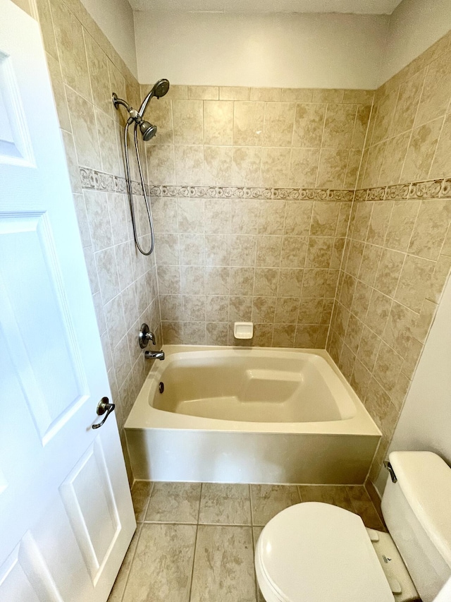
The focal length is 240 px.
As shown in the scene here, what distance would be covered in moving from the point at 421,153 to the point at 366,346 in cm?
100

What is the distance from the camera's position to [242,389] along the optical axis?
200cm

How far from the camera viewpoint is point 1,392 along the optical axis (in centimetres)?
49

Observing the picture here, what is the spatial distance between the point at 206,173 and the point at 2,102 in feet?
4.16

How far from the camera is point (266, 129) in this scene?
1530 millimetres

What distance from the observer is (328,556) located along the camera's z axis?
0.83 meters

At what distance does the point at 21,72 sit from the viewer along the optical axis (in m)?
0.51

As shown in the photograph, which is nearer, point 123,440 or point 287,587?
point 287,587

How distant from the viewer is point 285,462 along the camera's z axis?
1.41 m

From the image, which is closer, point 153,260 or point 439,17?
point 439,17

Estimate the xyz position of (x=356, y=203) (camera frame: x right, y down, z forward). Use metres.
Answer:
(0.88, -0.65, 1.64)

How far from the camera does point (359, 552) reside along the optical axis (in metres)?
0.84

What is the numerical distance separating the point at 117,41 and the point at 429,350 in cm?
199

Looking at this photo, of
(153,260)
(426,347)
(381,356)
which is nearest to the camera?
(426,347)

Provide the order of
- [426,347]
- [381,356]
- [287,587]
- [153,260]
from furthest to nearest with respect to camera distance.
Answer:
[153,260], [381,356], [426,347], [287,587]

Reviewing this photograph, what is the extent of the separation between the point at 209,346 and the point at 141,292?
2.59ft

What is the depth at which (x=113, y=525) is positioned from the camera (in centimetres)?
99

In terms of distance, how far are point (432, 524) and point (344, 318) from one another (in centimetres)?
117

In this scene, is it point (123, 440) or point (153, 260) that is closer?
point (123, 440)

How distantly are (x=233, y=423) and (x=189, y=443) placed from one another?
27 cm

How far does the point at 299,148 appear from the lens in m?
1.57

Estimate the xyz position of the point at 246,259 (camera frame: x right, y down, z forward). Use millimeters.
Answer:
(154, -307, 1810)

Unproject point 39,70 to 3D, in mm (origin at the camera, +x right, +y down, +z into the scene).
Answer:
(-425, -527, 560)
